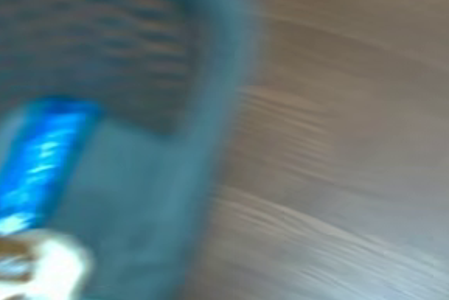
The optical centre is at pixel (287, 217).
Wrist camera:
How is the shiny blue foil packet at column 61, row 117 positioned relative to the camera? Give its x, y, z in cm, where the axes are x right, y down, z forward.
-21.6, -9.7, 48.3

